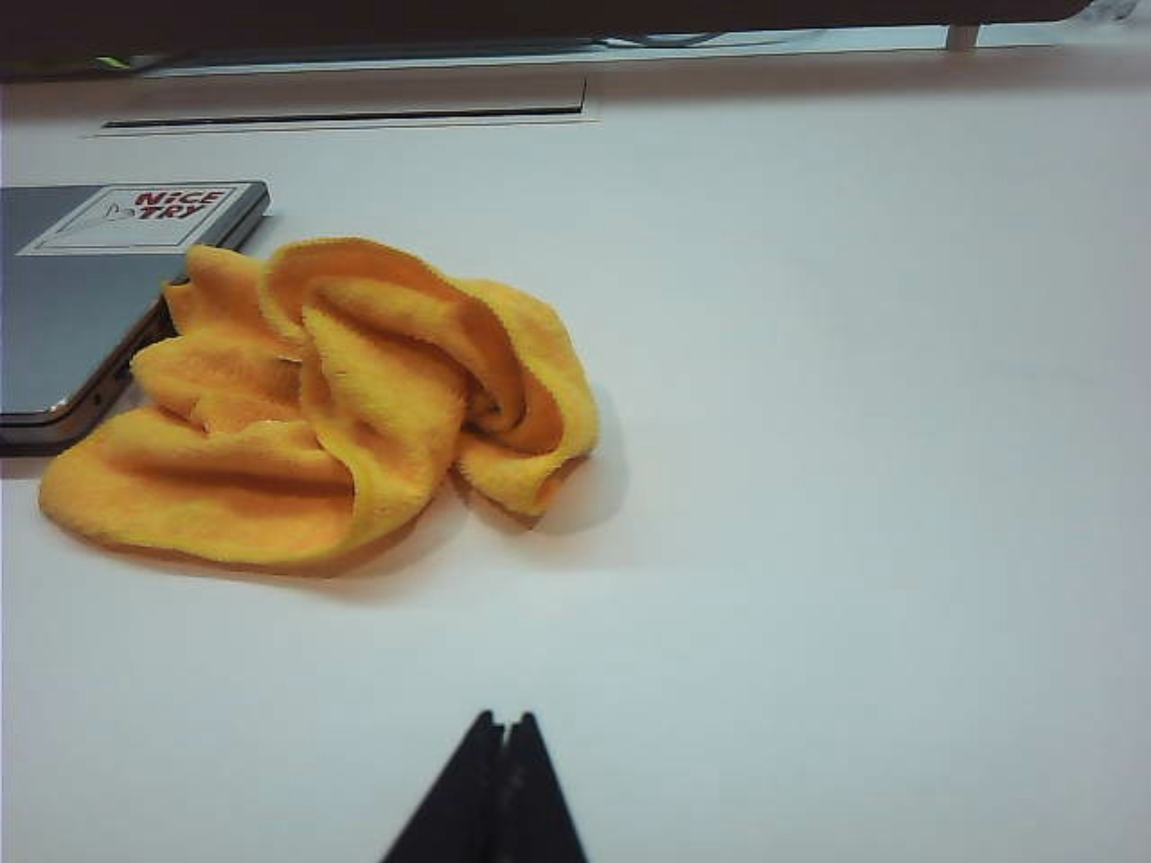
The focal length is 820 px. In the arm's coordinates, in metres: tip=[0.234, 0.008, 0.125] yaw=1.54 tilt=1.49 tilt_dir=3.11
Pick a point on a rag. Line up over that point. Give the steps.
Rag: pixel (333, 405)
Spot straight below the gripper: below the picture
Error right in the picture ≈ -0.088 m
Error up in the picture ≈ 0.182 m
Picture right, in the arm's axes = (cos(yaw), sin(yaw)) = (cos(1.54), sin(1.54)) = (0.031, 1.000)
Picture up, in the arm's axes = (-sin(yaw), cos(yaw)) = (-1.000, 0.031)
Move = error right × picture right + error up × picture up = -0.088 × (0.031, 1.000) + 0.182 × (-1.000, 0.031) = (-0.185, -0.082) m
Target = tip + move = (0.234, 0.008) + (-0.185, -0.082) = (0.049, -0.074) m
Length of the move = √((-0.185)² + (-0.082)²) = 0.202 m
Lined up to begin with (within 0.02 m)? 0.202 ≥ 0.02, so no
